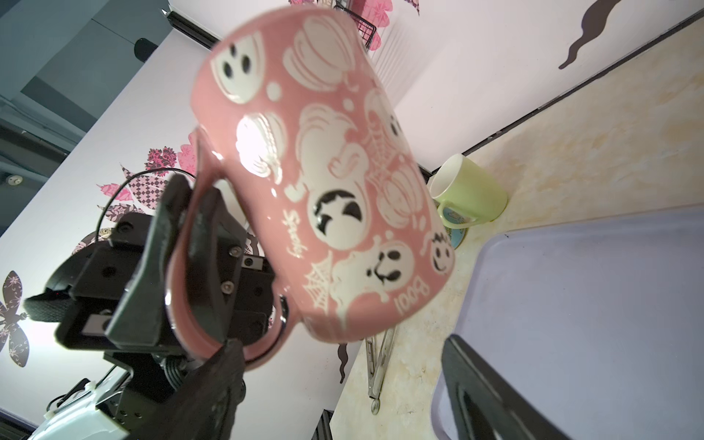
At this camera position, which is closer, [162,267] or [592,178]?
[162,267]

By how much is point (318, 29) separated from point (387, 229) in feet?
0.22

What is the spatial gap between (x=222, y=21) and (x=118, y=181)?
0.52 m

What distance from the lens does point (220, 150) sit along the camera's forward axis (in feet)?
0.31

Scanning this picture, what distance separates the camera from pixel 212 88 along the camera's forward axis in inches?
3.38

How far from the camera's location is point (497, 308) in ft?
1.08

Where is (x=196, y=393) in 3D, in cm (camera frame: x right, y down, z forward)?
(-4.1, 4.7, 6.8)

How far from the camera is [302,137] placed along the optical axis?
0.266ft

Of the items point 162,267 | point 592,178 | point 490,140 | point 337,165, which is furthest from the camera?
point 490,140

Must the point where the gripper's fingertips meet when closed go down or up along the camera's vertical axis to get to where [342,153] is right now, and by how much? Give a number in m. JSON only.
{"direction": "up", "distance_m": 0.069}

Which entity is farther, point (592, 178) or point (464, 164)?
point (464, 164)

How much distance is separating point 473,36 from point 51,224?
1.08 m

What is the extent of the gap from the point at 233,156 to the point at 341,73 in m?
0.05

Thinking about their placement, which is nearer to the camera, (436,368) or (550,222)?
(550,222)

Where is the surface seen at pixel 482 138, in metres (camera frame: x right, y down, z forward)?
(0.345, -0.170, 0.608)

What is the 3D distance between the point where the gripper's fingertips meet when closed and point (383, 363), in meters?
0.50

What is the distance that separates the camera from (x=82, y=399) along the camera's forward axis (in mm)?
259

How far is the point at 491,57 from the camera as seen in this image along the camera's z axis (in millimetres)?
458

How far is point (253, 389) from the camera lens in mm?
688

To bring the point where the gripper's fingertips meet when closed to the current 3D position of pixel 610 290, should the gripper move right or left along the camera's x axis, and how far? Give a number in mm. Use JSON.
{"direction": "right", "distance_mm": 245}

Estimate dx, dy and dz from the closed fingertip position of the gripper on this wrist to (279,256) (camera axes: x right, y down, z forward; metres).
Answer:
(-0.025, -0.035, 0.000)

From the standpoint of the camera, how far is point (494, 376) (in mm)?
73

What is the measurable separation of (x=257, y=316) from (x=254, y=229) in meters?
0.08

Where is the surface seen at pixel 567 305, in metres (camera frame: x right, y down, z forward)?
(0.230, 0.089, 0.252)

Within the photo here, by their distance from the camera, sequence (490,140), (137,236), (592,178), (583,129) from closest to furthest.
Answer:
(137,236) < (592,178) < (583,129) < (490,140)

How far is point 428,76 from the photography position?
56.1 cm
